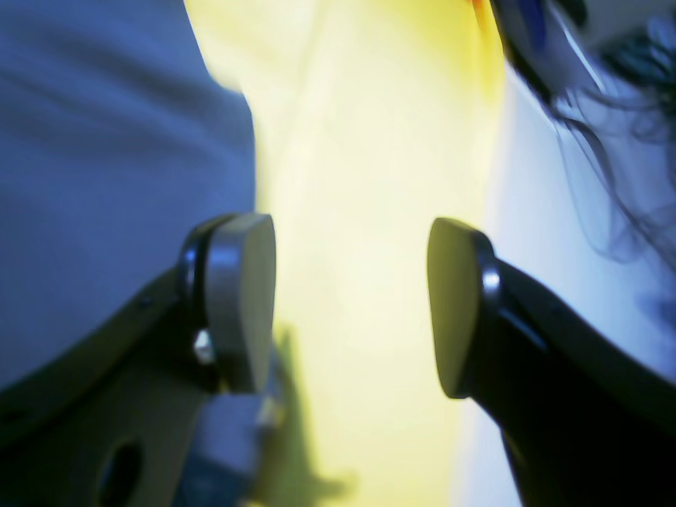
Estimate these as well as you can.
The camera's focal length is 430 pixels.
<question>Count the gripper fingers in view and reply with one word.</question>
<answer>Two</answer>
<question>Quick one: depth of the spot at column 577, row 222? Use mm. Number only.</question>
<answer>573</answer>
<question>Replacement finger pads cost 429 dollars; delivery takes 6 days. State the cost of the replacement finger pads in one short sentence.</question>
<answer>The replacement finger pads cost 429 dollars.</answer>
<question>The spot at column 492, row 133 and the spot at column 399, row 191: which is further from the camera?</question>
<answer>spot at column 492, row 133</answer>
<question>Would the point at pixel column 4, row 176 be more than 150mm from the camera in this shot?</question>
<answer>Yes.</answer>
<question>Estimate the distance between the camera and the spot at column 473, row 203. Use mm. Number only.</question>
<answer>425</answer>
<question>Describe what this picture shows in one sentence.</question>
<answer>Two dark gripper fingers reach over a blurry scene with dark blue fabric lying on a yellow surface, and a pale area with tangled dark cables at the upper right.</answer>
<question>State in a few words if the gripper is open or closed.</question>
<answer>It is open.</answer>
